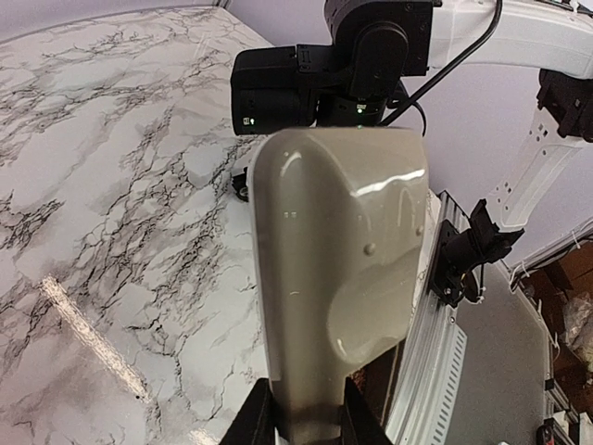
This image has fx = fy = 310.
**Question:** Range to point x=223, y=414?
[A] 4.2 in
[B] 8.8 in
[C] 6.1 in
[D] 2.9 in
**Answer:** [B]

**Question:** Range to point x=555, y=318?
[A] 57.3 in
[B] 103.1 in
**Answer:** [A]

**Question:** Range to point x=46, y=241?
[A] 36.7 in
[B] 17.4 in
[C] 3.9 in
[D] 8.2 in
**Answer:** [D]

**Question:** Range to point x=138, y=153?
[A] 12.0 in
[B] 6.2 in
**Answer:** [A]

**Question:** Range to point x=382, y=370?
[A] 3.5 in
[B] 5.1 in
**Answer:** [A]

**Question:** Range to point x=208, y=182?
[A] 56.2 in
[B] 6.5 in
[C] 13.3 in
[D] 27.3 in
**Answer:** [C]

